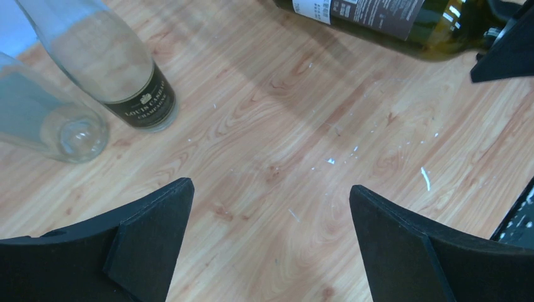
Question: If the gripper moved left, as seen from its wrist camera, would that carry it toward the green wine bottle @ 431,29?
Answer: No.

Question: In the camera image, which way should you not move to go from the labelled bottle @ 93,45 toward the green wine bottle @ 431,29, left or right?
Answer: Left.

